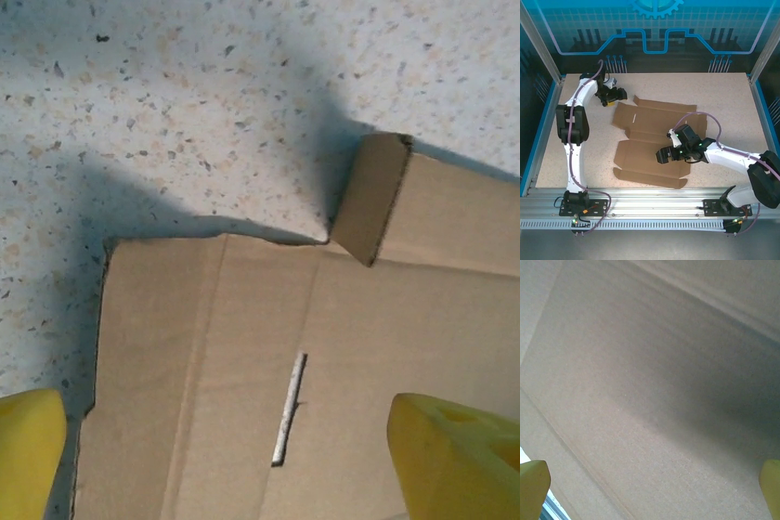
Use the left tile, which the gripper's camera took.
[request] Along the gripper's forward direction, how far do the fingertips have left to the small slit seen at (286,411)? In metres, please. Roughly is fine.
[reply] 0.08 metres
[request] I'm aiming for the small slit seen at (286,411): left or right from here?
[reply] Right
